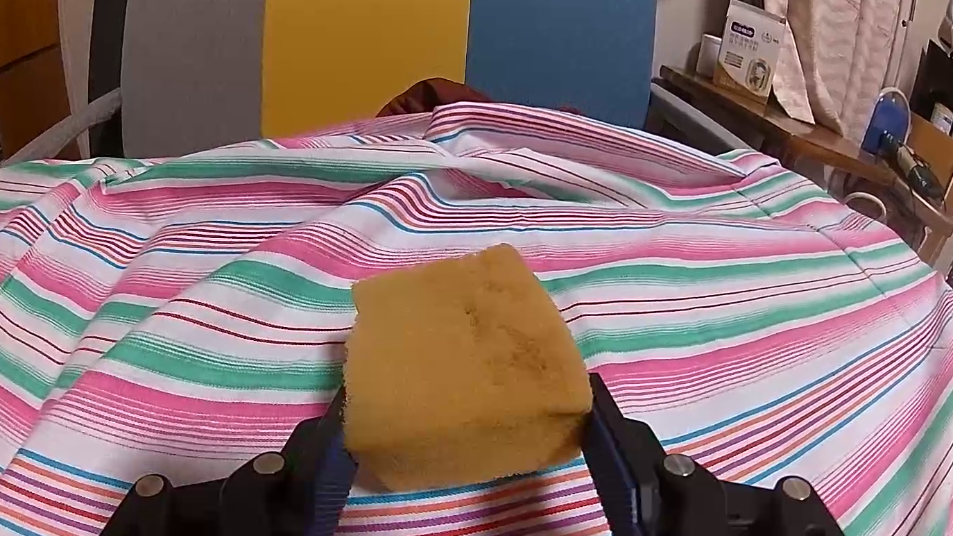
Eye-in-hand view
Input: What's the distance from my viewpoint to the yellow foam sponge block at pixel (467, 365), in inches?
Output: 3.9 in
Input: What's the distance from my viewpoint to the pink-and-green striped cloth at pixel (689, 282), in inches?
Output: 8.9 in
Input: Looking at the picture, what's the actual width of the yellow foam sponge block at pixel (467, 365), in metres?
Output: 0.058 m
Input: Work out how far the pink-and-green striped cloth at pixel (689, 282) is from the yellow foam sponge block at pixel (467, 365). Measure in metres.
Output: 0.180 m
